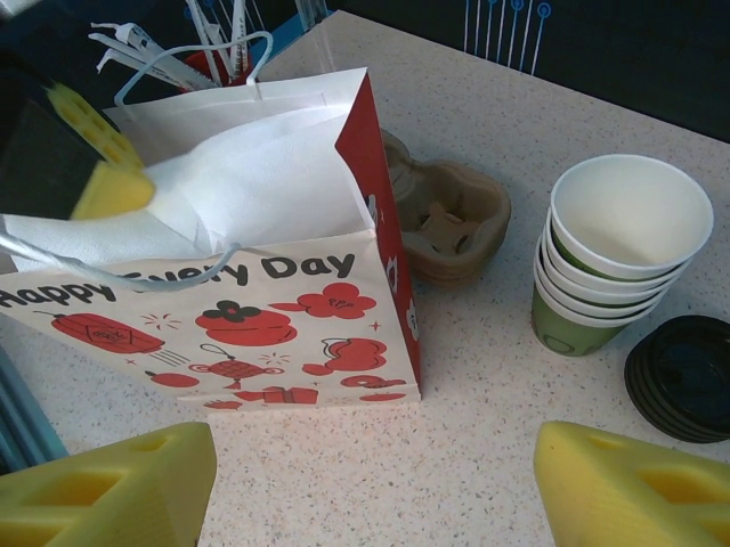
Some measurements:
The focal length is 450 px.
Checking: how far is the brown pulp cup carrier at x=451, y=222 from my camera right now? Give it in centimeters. approx. 44.0 centimeters
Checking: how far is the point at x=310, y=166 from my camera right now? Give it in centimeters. approx. 21.4 centimeters
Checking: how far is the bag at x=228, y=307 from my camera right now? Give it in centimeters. approx. 23.8 centimeters
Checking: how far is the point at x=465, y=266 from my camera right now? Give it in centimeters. approx. 37.4 centimeters
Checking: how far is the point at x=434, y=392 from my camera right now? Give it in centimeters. approx. 40.6 centimeters
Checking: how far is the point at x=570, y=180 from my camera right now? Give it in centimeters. approx. 28.7 centimeters
